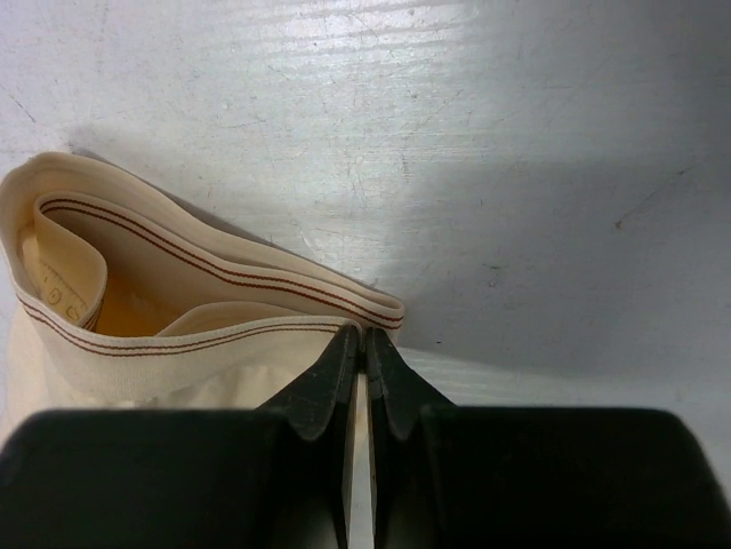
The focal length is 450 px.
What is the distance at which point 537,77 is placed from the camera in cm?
10.7

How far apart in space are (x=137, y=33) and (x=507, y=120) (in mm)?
110

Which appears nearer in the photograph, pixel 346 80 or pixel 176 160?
pixel 346 80

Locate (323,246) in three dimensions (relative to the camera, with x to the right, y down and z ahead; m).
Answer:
(-0.013, -0.009, 0.147)

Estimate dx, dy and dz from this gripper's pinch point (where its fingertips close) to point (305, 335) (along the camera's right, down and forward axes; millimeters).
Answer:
(-17, 3, 10)

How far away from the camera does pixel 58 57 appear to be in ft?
0.472

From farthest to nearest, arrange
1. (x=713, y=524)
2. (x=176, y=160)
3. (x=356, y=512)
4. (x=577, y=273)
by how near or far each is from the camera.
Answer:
1. (x=356, y=512)
2. (x=176, y=160)
3. (x=577, y=273)
4. (x=713, y=524)

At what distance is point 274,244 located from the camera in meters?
0.152

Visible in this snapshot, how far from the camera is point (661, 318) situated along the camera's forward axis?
125 mm

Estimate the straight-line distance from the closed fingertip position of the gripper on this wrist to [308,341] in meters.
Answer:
0.020

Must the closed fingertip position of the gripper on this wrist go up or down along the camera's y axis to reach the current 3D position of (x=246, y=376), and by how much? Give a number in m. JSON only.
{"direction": "down", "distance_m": 0.022}

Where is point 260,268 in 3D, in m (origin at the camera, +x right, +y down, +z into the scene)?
(-0.034, -0.002, 0.151)

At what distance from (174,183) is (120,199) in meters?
0.019

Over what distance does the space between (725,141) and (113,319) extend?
197 mm

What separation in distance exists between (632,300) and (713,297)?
0.019 metres

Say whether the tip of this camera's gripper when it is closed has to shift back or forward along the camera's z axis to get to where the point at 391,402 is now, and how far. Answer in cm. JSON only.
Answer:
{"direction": "back", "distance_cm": 6.6}

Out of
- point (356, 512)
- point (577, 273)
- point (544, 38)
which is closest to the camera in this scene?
point (544, 38)

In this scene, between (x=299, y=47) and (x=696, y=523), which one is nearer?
(x=696, y=523)

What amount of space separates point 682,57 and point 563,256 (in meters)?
0.053

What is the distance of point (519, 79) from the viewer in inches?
4.28

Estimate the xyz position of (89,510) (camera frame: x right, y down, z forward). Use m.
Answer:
(-0.018, 0.016, 0.029)

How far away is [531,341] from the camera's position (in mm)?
140

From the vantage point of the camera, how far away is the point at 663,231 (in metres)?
0.115

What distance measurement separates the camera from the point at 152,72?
0.448 feet

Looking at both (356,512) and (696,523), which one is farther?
(356,512)

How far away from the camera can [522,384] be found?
149 millimetres

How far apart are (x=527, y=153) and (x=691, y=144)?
37 millimetres
